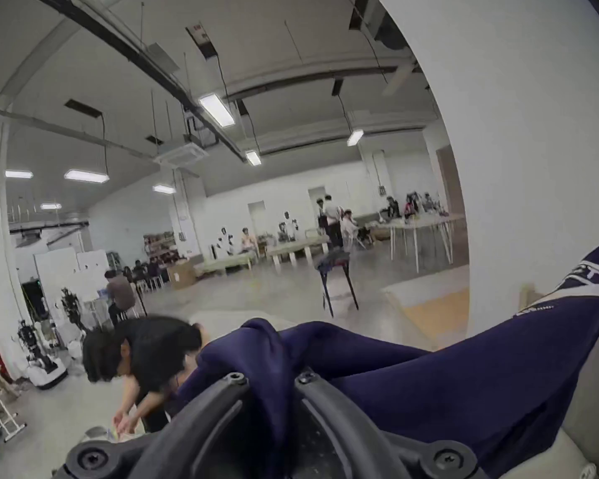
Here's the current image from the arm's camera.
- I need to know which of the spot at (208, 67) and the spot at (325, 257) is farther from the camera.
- The spot at (208, 67)
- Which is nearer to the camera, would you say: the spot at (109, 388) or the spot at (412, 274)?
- The spot at (109, 388)
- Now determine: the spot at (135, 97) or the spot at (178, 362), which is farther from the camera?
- The spot at (135, 97)
